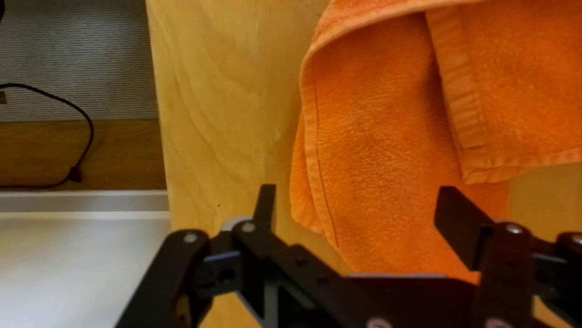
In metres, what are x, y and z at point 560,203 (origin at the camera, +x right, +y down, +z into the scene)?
(0.173, 0.025, 0.216)

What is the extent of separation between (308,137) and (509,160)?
105 mm

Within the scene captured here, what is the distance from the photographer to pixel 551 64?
149 millimetres

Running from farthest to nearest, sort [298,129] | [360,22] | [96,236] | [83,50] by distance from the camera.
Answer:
1. [83,50]
2. [96,236]
3. [298,129]
4. [360,22]

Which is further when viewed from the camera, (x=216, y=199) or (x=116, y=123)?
(x=116, y=123)

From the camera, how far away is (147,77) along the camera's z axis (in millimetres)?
963

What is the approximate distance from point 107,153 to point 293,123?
994 millimetres

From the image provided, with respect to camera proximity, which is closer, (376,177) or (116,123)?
(376,177)

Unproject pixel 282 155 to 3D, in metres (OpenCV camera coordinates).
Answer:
(-0.007, -0.007, 0.216)

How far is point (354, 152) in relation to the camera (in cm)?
18.2

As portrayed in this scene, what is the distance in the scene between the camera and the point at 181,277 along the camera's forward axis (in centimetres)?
9.2

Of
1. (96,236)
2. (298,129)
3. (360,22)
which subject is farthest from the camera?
(96,236)

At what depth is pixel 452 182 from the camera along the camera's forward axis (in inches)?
7.58

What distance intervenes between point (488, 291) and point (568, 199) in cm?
18.9

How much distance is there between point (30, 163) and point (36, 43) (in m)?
0.361

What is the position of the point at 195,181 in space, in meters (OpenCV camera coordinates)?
(-0.065, 0.011, 0.223)

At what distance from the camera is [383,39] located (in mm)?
163

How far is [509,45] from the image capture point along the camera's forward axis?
14.6 cm

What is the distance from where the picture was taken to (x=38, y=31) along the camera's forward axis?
36.95 inches

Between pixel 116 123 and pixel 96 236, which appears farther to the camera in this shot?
pixel 116 123

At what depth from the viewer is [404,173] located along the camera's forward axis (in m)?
0.184

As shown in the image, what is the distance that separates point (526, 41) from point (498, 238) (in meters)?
0.091

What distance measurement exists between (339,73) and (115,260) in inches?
25.91
